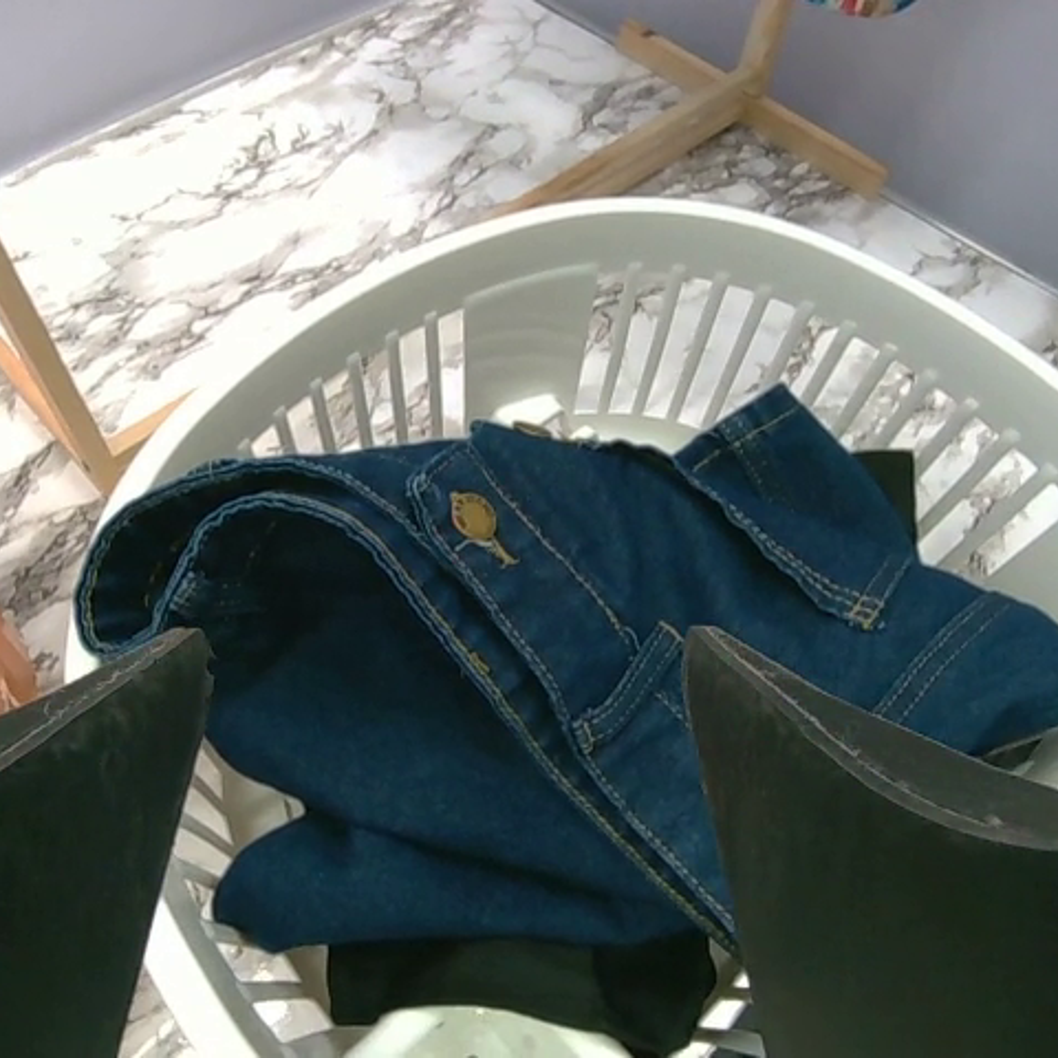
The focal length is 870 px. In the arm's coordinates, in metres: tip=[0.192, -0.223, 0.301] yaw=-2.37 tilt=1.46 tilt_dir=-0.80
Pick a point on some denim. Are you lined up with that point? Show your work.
Denim: pixel (510, 695)
Where the gripper would land if lowered straight down: (430, 871)
Offset right in the image ≈ 0.023 m
Offset up in the image ≈ 0.043 m
Image right, in the arm's axes = (cos(yaw), sin(yaw)) = (cos(-2.37), sin(-2.37)) = (-0.717, -0.697)
Image up, in the arm's axes = (-sin(yaw), cos(yaw)) = (0.697, -0.717)
Move = offset right × image right + offset up × image up = 0.023 × (-0.717, -0.697) + 0.043 × (0.697, -0.717) = (0.013, -0.047) m
New position = tip + move = (0.192, -0.223) + (0.013, -0.047) = (0.205, -0.270) m
Distance to move = √(0.013² + (-0.047)²) = 0.049 m
Lined up (within 0.02 m)? 0.049 ≥ 0.02, so no
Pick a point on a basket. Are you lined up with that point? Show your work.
Basket: pixel (618, 318)
Where the gripper would land if lowered straight down: (430, 871)
Offset right in the image ≈ 0.089 m
Offset up in the image ≈ 0.280 m
Image right, in the arm's axes = (cos(yaw), sin(yaw)) = (cos(-2.37), sin(-2.37)) = (-0.717, -0.697)
Image up, in the arm's axes = (-sin(yaw), cos(yaw)) = (0.697, -0.717)
Move = offset right × image right + offset up × image up = 0.089 × (-0.717, -0.697) + 0.280 × (0.697, -0.717) = (0.131, -0.263) m
New position = tip + move = (0.192, -0.223) + (0.131, -0.263) = (0.323, -0.486) m
Distance to move = √(0.131² + (-0.263)²) = 0.294 m
Lined up (within 0.02 m)? 0.294 ≥ 0.02, so no
